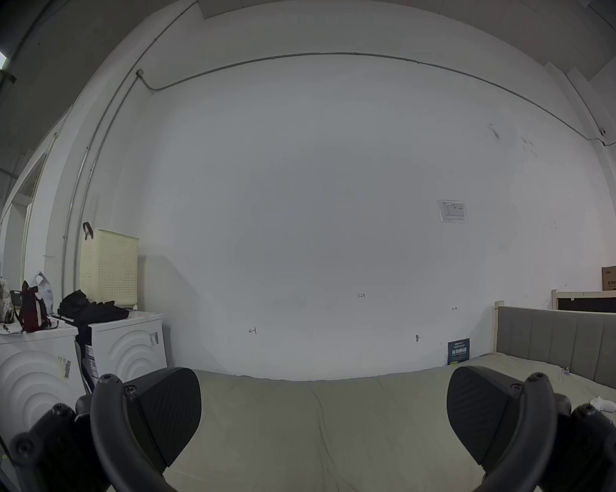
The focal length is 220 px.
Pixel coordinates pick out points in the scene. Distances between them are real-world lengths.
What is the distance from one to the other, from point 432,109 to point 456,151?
1.428 feet

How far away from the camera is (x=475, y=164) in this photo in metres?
1.293

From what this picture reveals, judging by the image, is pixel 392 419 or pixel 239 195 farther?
pixel 239 195

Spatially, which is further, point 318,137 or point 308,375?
point 318,137

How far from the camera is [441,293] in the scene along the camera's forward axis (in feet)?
3.771

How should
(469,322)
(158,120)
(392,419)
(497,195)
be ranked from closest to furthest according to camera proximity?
(392,419), (469,322), (497,195), (158,120)

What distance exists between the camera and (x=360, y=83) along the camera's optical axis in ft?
4.906

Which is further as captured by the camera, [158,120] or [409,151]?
[158,120]

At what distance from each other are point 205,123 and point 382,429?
2239 mm

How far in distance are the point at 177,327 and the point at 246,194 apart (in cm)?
100.4

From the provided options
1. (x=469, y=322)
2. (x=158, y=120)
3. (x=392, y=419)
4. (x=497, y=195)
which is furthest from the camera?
(x=158, y=120)

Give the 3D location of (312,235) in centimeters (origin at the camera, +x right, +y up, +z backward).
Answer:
(2.3, 6.3, -128.3)

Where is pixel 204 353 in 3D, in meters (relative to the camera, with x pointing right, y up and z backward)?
(-0.677, -0.677, -1.201)

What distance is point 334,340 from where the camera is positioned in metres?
1.154

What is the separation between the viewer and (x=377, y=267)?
1.216 meters

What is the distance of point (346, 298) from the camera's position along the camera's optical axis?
3.927ft

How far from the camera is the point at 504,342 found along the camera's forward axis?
2.869 ft

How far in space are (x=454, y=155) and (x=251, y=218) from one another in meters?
1.526

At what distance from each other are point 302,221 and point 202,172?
85.7 centimetres

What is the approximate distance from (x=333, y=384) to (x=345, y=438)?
18.26 inches

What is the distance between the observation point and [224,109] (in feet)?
5.101

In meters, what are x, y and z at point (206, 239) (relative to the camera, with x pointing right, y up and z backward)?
(-0.666, 0.049, -1.343)

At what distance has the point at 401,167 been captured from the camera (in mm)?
1322
